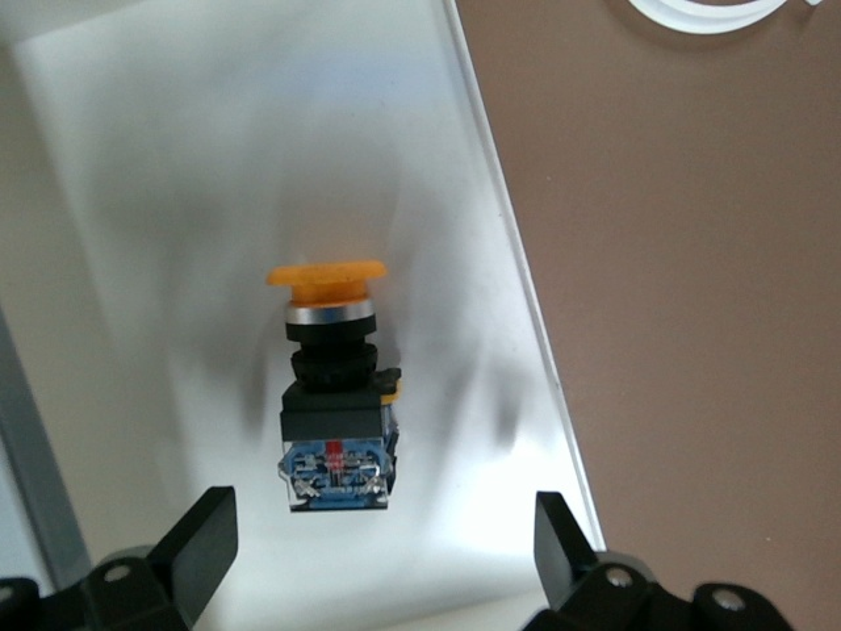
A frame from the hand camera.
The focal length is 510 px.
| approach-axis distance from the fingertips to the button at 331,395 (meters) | 0.006 |
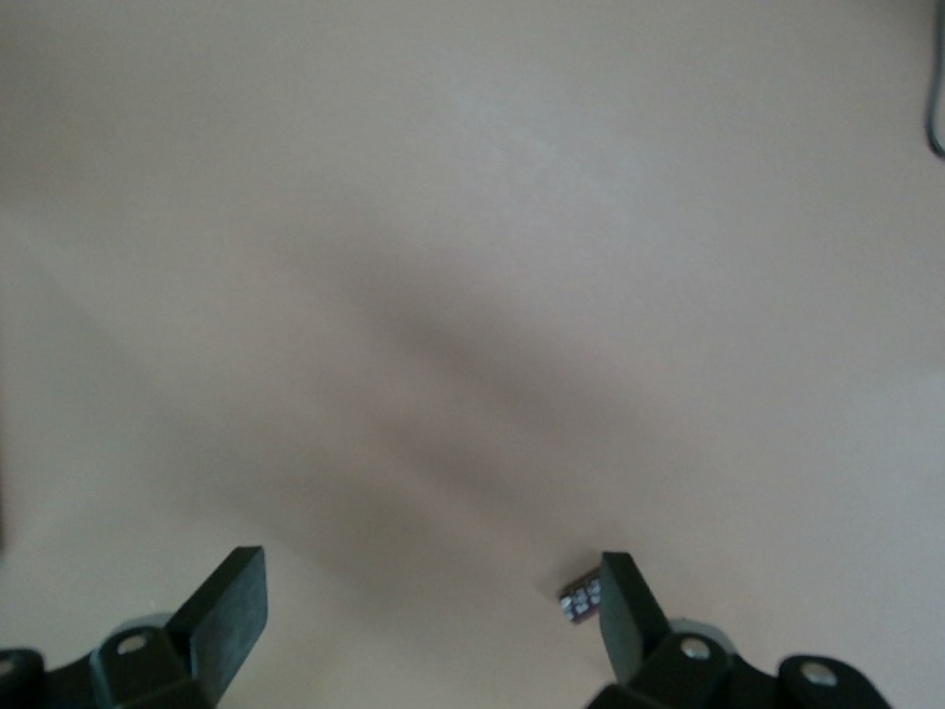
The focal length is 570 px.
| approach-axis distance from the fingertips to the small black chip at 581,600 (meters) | 0.319 |
